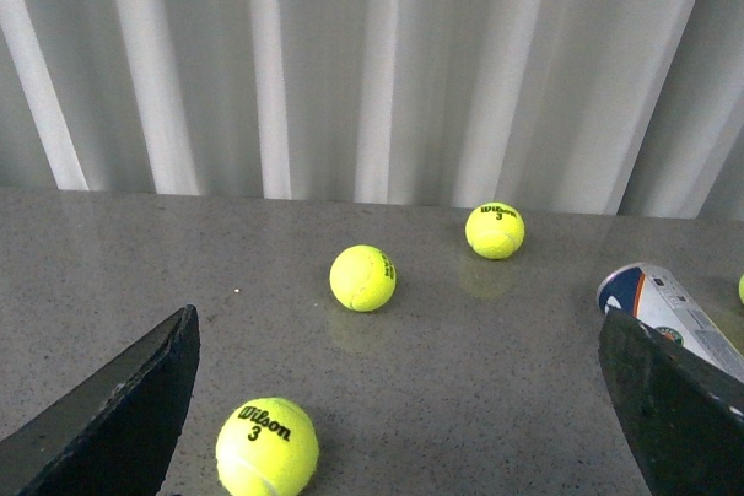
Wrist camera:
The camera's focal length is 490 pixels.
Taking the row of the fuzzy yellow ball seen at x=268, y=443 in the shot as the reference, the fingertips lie above it.
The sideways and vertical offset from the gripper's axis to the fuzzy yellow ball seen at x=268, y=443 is 0.060 metres to the left and 0.201 metres down.
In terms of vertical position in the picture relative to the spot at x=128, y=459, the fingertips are further up.
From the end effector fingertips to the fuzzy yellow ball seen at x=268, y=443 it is 0.241 metres.
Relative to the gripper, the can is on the right.
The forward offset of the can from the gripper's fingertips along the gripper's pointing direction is 0.264 metres.
